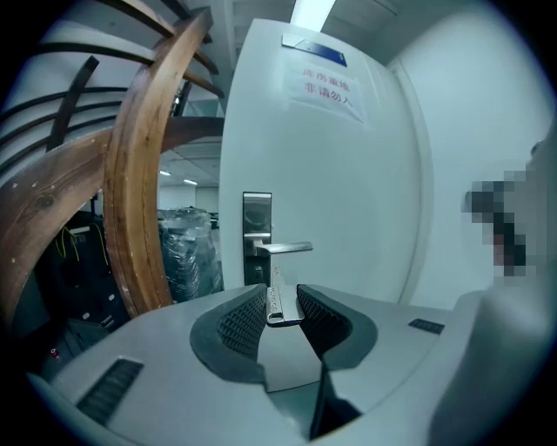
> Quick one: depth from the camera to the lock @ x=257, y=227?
31.2 centimeters
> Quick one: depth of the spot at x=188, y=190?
364.8 centimeters
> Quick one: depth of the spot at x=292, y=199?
32.9 centimeters
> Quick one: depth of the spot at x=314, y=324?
7.8 centimeters
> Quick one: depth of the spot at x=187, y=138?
71.6 centimeters
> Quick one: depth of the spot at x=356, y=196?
36.8 centimeters
